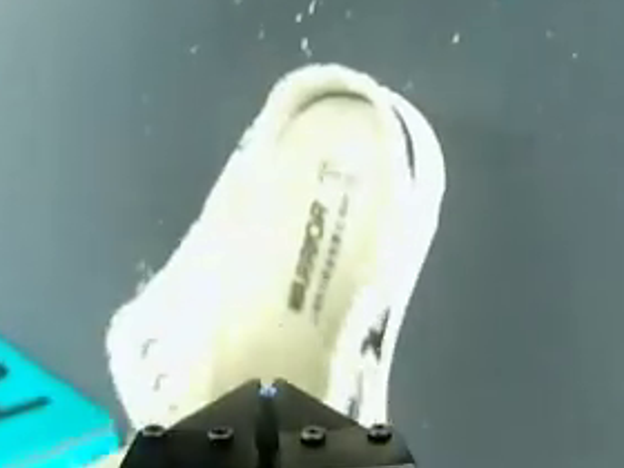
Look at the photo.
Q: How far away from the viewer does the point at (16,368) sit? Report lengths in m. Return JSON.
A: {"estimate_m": 0.344}
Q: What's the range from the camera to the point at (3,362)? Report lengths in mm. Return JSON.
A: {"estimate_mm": 348}
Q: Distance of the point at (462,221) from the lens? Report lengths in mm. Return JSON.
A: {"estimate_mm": 196}
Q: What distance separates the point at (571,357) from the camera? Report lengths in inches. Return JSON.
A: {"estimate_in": 7.0}
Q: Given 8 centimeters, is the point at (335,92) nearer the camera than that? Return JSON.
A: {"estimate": false}
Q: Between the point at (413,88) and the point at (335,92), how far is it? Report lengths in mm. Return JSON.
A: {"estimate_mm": 46}
